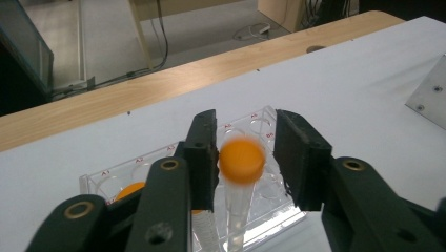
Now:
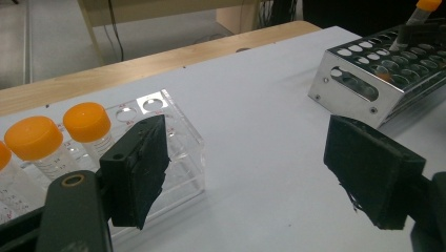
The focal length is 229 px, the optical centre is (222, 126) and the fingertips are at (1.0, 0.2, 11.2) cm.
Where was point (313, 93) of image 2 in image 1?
[415, 103]
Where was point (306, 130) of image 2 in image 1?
[411, 148]
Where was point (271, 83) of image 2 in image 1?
[359, 89]
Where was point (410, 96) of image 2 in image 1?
out of view
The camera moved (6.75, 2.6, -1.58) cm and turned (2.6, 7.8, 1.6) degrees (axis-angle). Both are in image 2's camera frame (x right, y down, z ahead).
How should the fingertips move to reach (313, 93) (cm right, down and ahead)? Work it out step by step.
Match in image 1: (415, 103)
Lens distortion: small
With the camera's turn undone = (415, 103) rotated by (-2.6, -7.8, -1.6) degrees = (366, 111)
Shift in x = 366 - 313 = 53 px
Pixels from centre = 366 - 222 = 144 px
Depth = (focal length * move right - pixels from centre * move ahead) / shift = (229 * 6.75 - 144 * (-1.58)) / 53 = (1545.75 - (-227.52)) / 53 = 1773.27 / 53 = 33.5 cm
Right of the camera: about 13.5 cm
Down from the camera: about -4.8 cm
Offset = (right, down, depth) - fingertips = (13.5, -4.8, 33.5) - (1.0, 0.2, 11.2) = (12.5, -5.0, 22.3) cm
Between the fingers? no
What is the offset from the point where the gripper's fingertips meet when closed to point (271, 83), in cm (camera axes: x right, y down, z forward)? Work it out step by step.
Match in image 1: (359, 89)
Lens distortion: small
With the camera's turn undone = (359, 89) rotated by (-2.6, -7.8, -1.6) degrees = (318, 99)
Shift in x = 318 - 271 = 47 px
Pixels from centre = 318 - 222 = 96 px
Depth = (focal length * move right - pixels from centre * move ahead) / shift = (229 * 6.75 - 96 * (-1.58)) / 47 = (1545.75 - (-151.68)) / 47 = 1697.43 / 47 = 36.1 cm
Right of the camera = (x - centre x) * depth / focal length = (271 - 222) * 36.1 / 229 = 7.7 cm
Down from the camera = (y - centre y) * depth / focal length = (83 - 126) * 36.1 / 229 = -6.8 cm
Offset = (right, down, depth) - fingertips = (7.7, -6.8, 36.1) - (1.0, 0.2, 11.2) = (6.7, -7.0, 24.9) cm
Between the fingers? no
